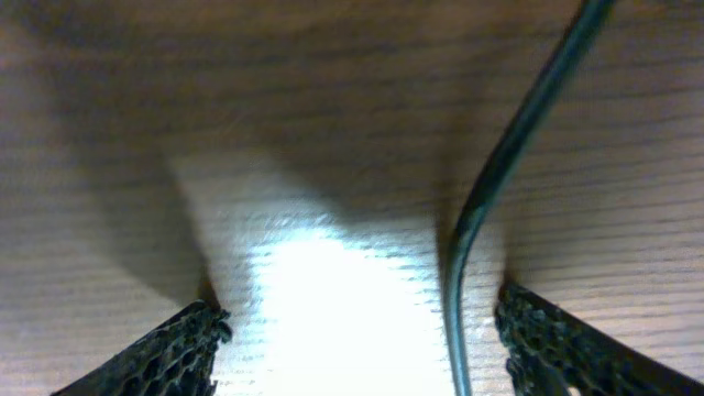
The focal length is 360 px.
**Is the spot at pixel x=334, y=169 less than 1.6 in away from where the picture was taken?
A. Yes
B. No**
B

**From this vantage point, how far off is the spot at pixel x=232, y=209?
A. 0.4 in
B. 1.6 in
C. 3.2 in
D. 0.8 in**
C

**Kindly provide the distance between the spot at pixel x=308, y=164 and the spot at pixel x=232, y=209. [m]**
0.021 m.

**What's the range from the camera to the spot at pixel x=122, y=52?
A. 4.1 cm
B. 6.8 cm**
B

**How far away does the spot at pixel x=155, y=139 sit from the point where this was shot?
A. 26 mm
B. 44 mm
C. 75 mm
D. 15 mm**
C

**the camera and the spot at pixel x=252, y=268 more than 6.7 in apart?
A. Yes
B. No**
B

